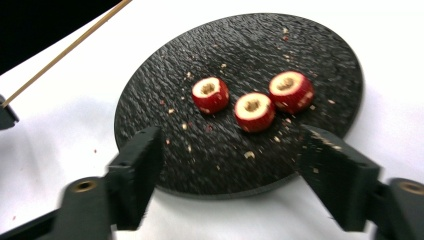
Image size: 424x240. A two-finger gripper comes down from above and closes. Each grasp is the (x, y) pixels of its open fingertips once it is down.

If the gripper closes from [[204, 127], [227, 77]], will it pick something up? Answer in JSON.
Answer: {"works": true}

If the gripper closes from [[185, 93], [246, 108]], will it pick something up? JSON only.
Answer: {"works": false, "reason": "blocked"}

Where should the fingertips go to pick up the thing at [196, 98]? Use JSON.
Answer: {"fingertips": [[185, 112], [240, 87]]}

